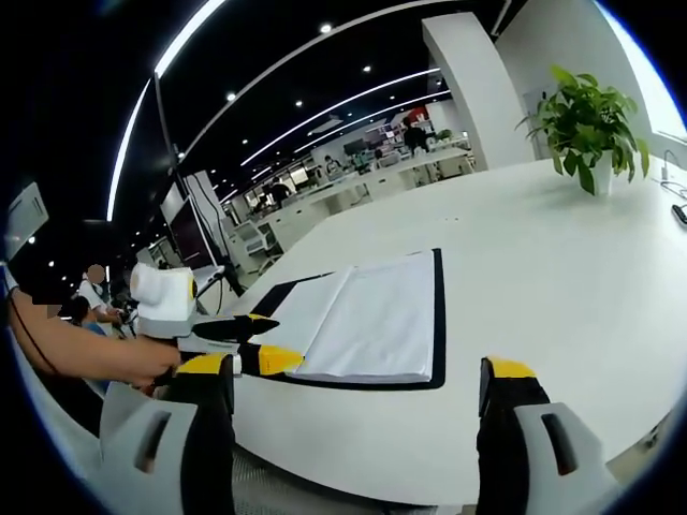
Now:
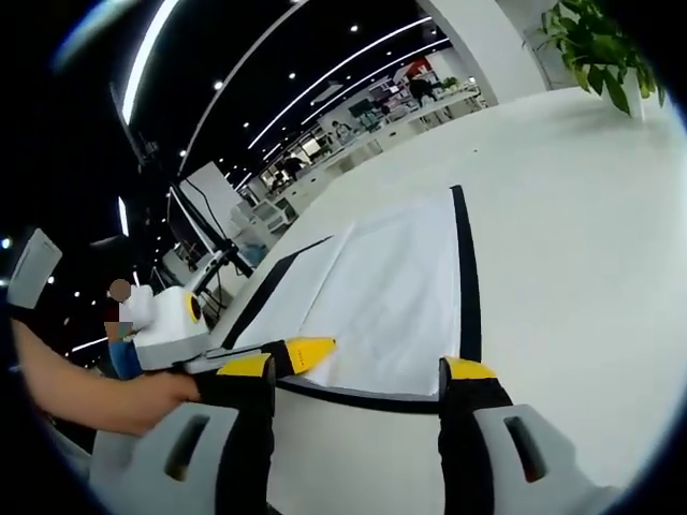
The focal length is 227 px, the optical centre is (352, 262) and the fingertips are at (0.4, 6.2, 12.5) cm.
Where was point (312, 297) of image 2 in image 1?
[319, 323]
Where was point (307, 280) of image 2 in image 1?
[310, 308]
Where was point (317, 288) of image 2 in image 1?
[322, 316]
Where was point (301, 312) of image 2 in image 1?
[309, 334]
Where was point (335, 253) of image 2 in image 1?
[336, 290]
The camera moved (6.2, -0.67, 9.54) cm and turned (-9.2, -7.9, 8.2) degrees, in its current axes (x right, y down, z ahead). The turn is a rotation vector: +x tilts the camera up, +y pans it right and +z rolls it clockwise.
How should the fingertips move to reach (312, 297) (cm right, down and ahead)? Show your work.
In image 1: (319, 323)
Lens distortion: small
With the camera's turn undone = (319, 323) rotated by (9.2, 7.9, -8.2) degrees = (357, 287)
Shift in x = 357 - 312 = 45 px
Pixels from centre = 357 - 352 = 5 px
Depth = (focal length * move right - pixels from centre * move ahead) / shift = (227 * 6.2 - 5 * 9.54) / 45 = (1407.4 - 47.7) / 45 = 1359.7 / 45 = 30.2 cm
Right of the camera ~ -5.4 cm
Down from the camera ~ 4.8 cm
Offset = (right, down, depth) - fingertips = (-5.4, 4.8, 30.2) - (0.4, 6.2, 12.5) = (-5.8, -1.4, 17.7) cm
Would the fingertips close on that exact spot? no
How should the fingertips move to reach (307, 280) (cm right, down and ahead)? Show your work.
In image 1: (310, 308)
Lens distortion: small
With the camera's turn undone = (310, 308) rotated by (9.2, 7.9, -8.2) degrees = (346, 274)
Shift in x = 346 - 307 = 39 px
Pixels from centre = 346 - 352 = -6 px
Depth = (focal length * move right - pixels from centre * move ahead) / shift = (227 * 6.2 - (-6) * 9.54) / 39 = (1407.4 - (-57.24)) / 39 = 1464.64 / 39 = 37.6 cm
Right of the camera ~ -7.7 cm
Down from the camera ~ 3.0 cm
Offset = (right, down, depth) - fingertips = (-7.7, 3.0, 37.6) - (0.4, 6.2, 12.5) = (-8.1, -3.2, 25.1) cm
Would the fingertips close on that exact spot? no
